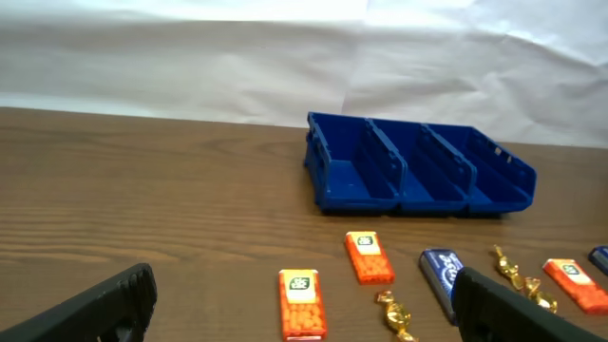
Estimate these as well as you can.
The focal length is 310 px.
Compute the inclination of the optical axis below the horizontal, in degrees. 31 degrees
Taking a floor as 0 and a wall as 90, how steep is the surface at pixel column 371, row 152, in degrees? 86 degrees
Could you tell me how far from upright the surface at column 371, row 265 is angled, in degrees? 85 degrees
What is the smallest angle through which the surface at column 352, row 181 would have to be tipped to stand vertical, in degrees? 88 degrees
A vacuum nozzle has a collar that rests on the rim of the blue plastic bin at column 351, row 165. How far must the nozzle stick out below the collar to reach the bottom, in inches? 3.1 inches
